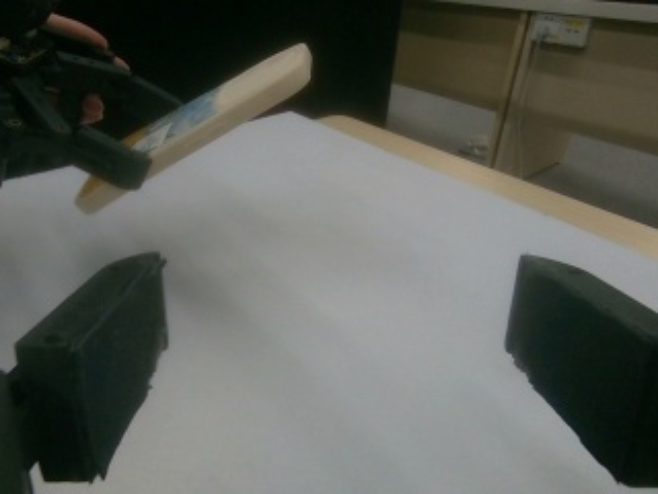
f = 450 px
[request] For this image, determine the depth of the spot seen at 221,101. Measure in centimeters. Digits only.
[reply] 25.2
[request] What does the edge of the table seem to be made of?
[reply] It looks like light-coloured wood or a wood-look laminate.
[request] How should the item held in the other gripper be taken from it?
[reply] Grasp its free end gently
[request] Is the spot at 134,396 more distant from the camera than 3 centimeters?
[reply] Yes
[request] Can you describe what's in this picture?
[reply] Two dark gripper jaws are open over a white-covered table, while another dark gripper at the upper left holds a flat cream-coloured object with a printed face.
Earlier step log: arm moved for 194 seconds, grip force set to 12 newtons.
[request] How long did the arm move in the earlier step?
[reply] 194 seconds
